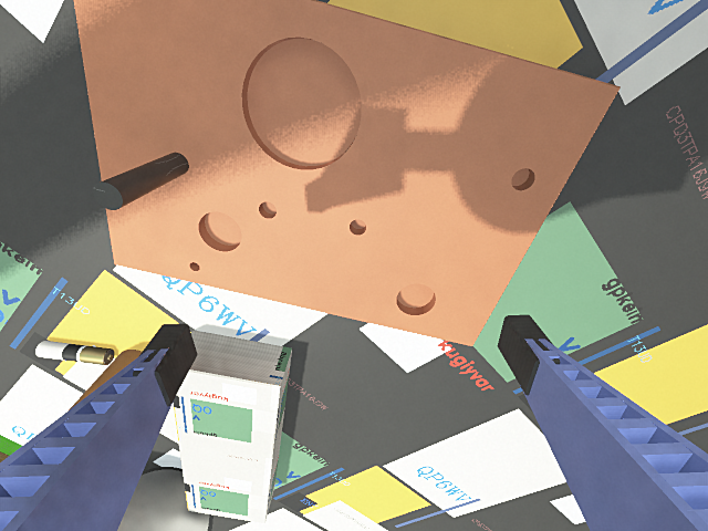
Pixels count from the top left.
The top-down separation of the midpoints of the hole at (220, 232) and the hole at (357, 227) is 0.07 m.
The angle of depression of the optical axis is 59°.
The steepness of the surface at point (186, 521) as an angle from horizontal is 90°.
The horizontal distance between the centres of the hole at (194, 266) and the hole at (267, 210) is 0.05 m.
